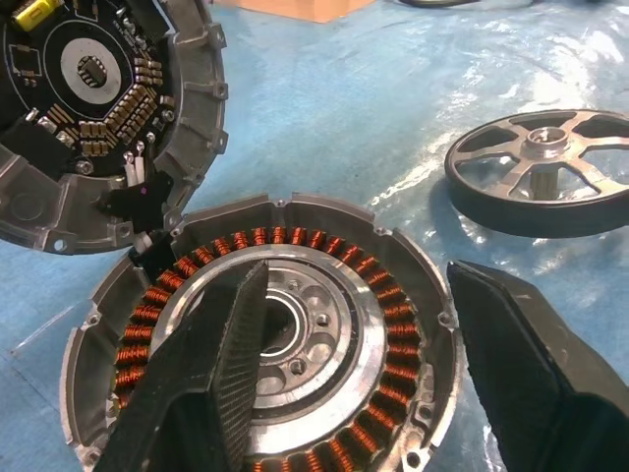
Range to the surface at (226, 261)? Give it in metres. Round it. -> approximately 0.12 meters
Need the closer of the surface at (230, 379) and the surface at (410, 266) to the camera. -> the surface at (230, 379)
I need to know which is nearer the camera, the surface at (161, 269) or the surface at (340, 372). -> the surface at (340, 372)
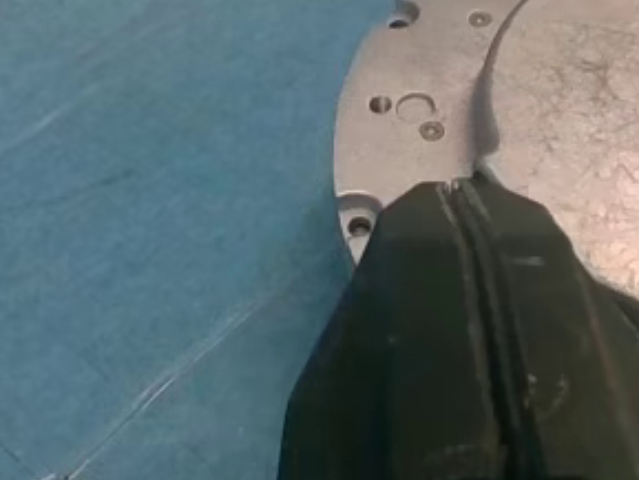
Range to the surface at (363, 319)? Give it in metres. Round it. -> approximately 0.07 meters
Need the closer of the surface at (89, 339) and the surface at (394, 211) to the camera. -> the surface at (394, 211)
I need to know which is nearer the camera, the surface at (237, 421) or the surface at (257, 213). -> the surface at (237, 421)
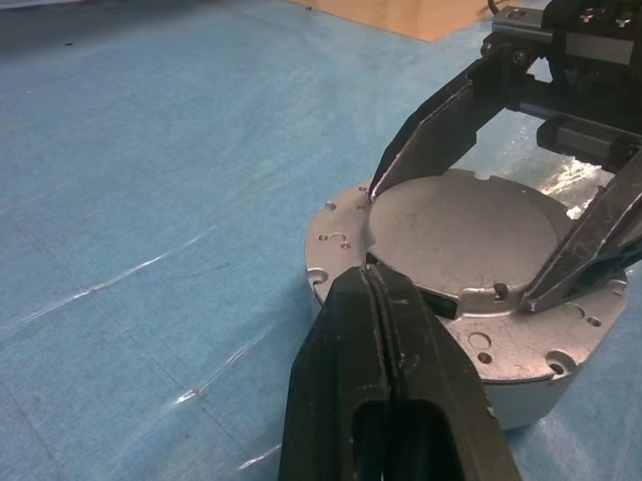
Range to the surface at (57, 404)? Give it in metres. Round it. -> approximately 0.12 meters
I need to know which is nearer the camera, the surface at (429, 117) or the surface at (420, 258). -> the surface at (420, 258)
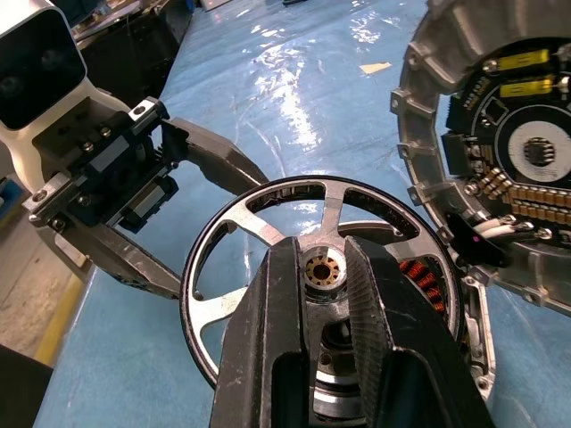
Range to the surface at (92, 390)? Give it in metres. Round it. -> approximately 0.19 meters
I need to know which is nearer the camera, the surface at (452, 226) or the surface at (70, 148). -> the surface at (452, 226)
